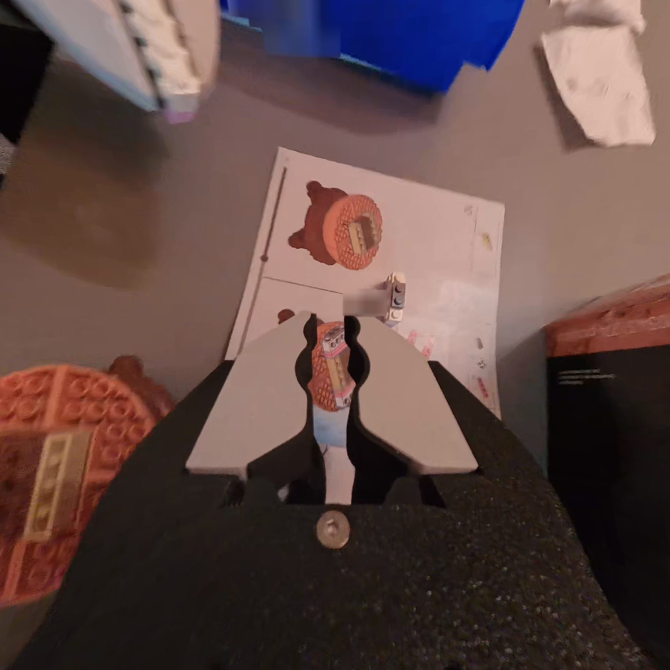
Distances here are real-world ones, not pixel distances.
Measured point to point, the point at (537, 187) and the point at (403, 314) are 16.1 centimeters apart.
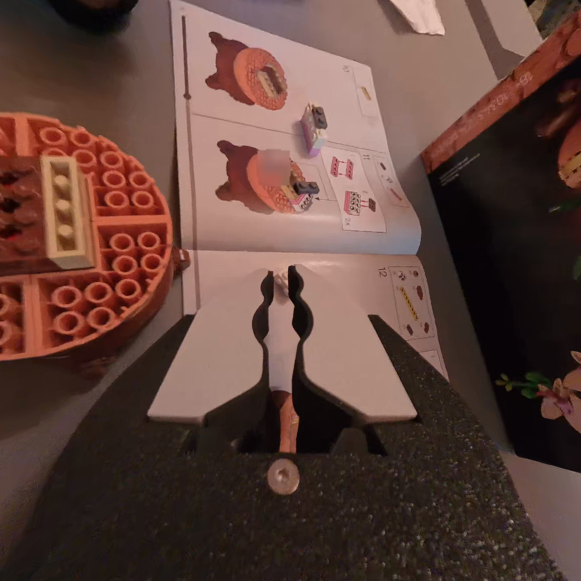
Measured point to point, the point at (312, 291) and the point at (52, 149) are 10.1 centimeters apart.
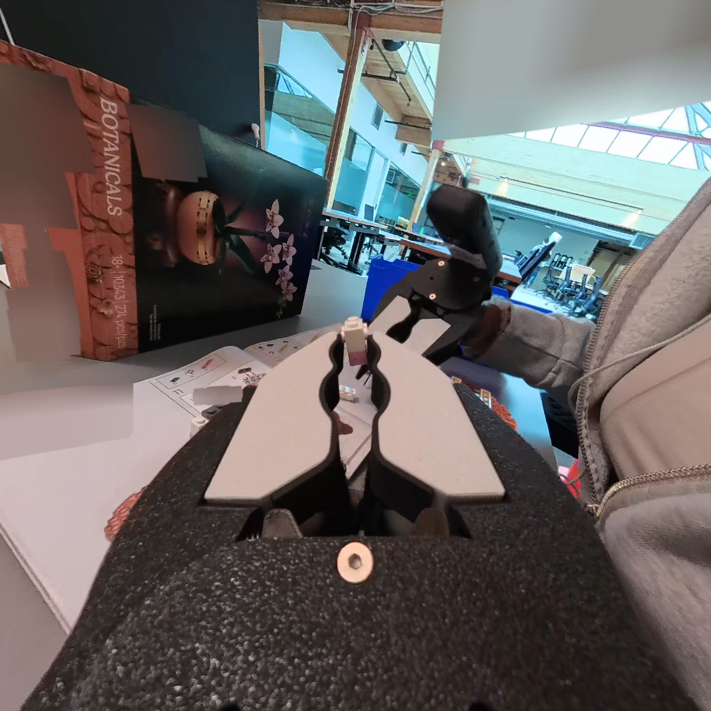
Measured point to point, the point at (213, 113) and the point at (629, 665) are 51.1 centimeters apart.
